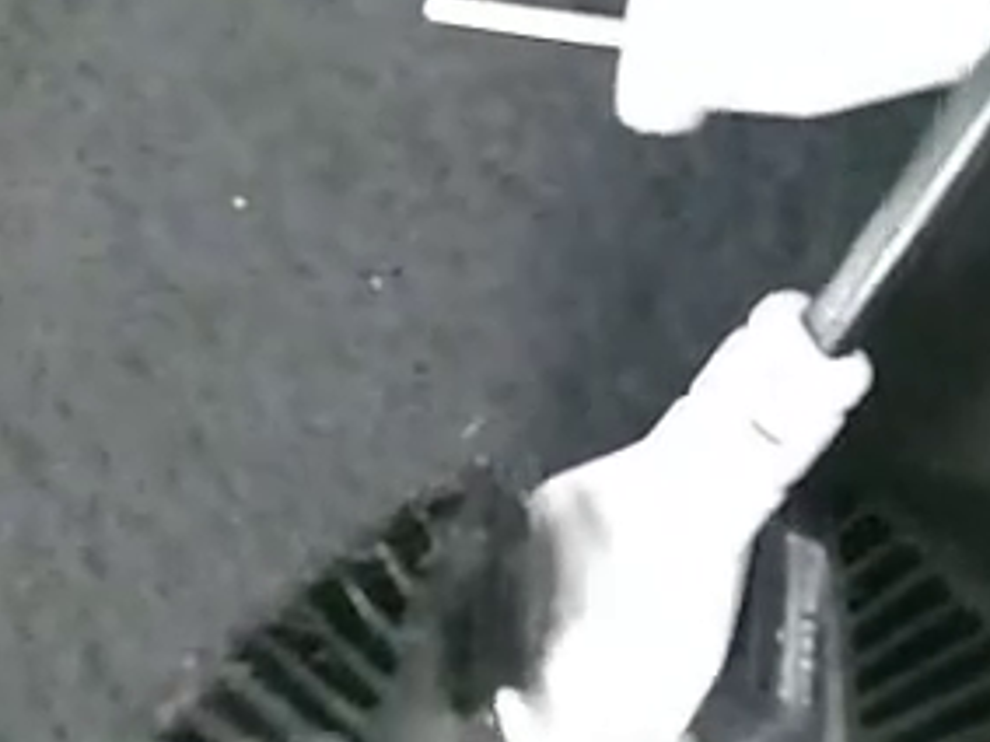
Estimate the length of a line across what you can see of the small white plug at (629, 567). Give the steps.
Actual size ≈ 1.7 cm
Endpoints: (533, 522), (736, 617)
Size in the image = √((736 - 533)² + (617 - 522)²) = 224 px
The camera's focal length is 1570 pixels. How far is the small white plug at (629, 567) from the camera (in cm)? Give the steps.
Distance = focal length · actual size / size in the image = 1570 · 1.7 / 224 = 11.9 cm
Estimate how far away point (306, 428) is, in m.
0.129
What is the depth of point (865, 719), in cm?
10.1
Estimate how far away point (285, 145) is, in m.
0.122
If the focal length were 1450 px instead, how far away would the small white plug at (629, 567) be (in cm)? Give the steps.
Distance = focal length · actual size / size in the image = 1450 · 1.7 / 224 = 11.0 cm
